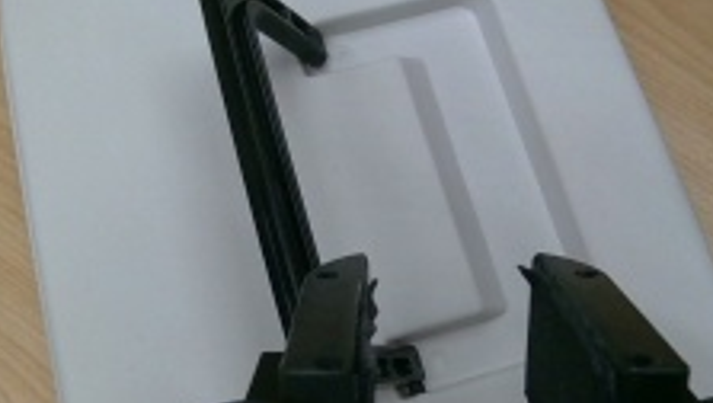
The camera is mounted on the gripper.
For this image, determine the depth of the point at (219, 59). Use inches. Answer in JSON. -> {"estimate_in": 6.5}
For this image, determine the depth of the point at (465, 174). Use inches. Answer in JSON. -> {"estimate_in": 7.8}
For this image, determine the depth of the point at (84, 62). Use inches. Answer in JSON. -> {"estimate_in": 8.6}
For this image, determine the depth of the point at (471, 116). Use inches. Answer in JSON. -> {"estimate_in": 8.1}
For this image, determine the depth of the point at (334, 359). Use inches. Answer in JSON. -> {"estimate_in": 3.0}
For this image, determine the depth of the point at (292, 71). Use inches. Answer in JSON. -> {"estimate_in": 8.3}
